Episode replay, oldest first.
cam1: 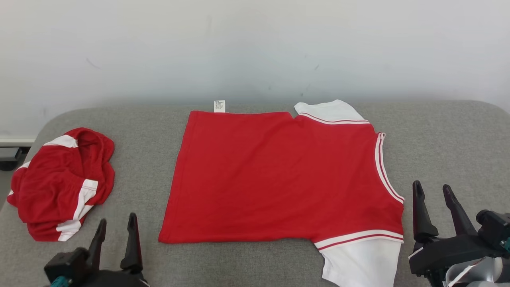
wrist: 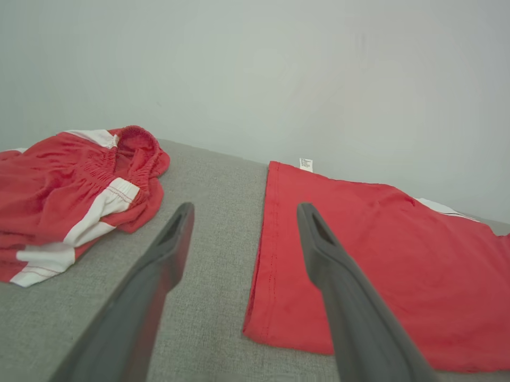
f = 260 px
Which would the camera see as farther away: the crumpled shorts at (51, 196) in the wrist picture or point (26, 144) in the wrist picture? Point (26, 144) in the wrist picture
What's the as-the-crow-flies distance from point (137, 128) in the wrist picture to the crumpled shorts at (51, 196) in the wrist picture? 15.2 cm
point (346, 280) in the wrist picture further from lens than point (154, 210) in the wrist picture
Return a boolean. False
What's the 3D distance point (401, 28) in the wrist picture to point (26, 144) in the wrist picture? 87.7 cm
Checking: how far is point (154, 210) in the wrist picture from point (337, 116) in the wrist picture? 45.2 cm
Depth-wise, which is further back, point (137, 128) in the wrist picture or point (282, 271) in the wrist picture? Point (137, 128) in the wrist picture
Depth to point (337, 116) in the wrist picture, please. 56.4 cm
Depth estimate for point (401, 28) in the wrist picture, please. 47.8 cm
